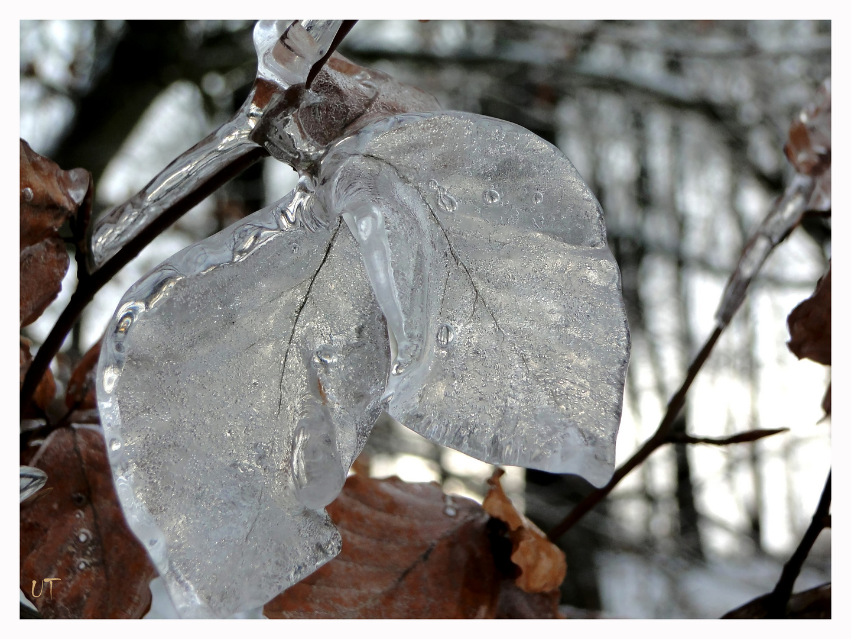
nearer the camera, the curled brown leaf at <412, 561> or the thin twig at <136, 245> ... The thin twig.
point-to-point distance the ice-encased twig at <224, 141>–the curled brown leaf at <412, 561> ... 10 centimeters.
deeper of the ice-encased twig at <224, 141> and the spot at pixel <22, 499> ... The spot at pixel <22, 499>.
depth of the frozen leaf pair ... 16 centimeters.
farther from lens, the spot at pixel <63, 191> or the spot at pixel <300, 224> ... The spot at pixel <63, 191>.
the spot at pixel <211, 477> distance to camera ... 15 centimeters.
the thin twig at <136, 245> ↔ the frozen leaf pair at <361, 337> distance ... 5 centimeters.
